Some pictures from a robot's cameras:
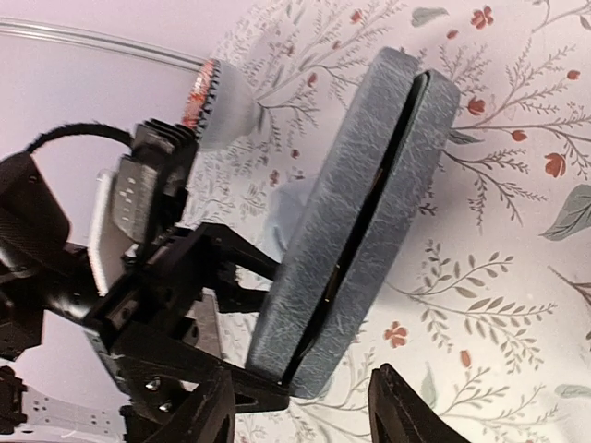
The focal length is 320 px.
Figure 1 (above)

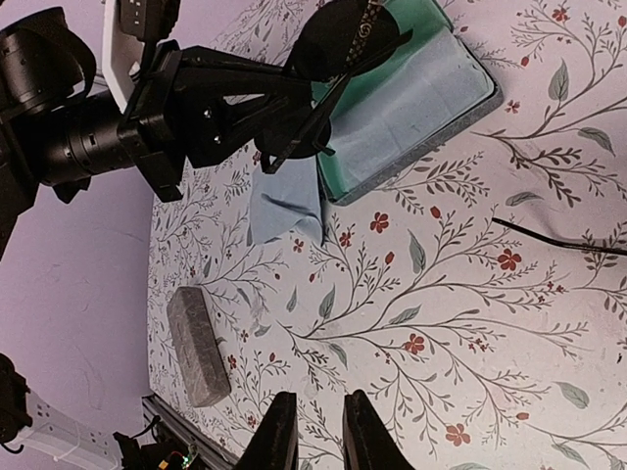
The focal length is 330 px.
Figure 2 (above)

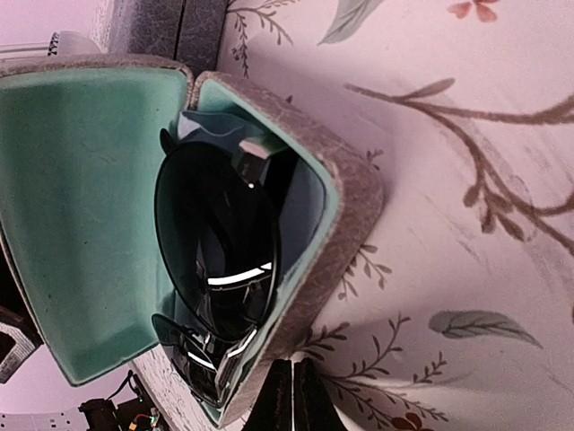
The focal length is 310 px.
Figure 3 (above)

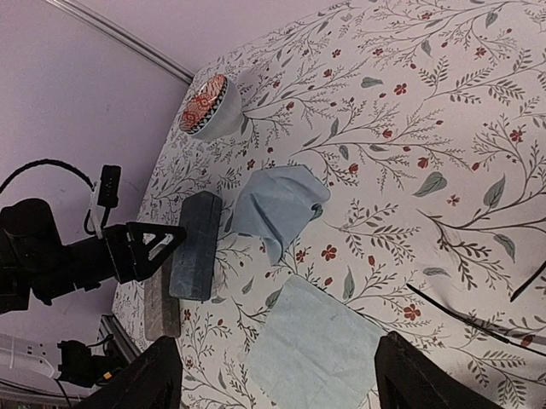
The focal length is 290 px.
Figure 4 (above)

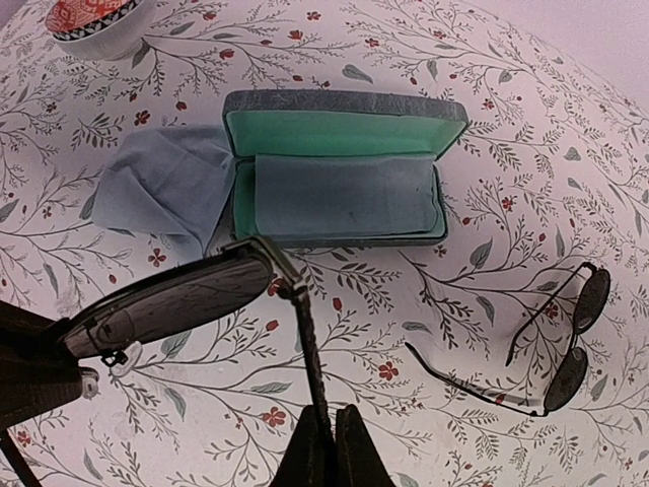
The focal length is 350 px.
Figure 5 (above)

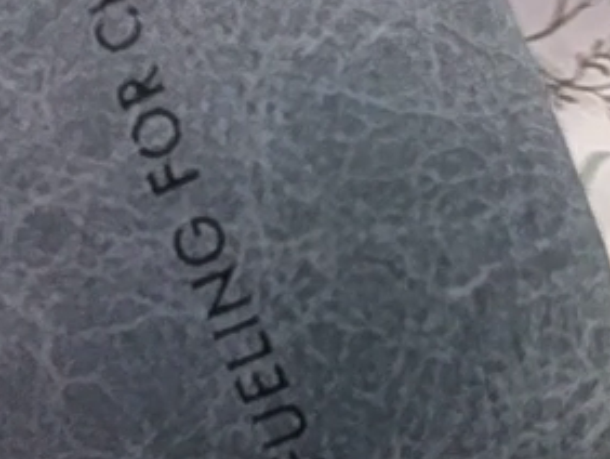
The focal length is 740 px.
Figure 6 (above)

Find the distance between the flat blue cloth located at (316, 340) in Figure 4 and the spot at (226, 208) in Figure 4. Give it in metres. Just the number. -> 0.240
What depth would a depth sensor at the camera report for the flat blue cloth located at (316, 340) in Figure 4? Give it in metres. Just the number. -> 0.263
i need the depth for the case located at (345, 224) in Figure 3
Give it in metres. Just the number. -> 0.059
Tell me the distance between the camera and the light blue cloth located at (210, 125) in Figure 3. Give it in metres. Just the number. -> 0.075
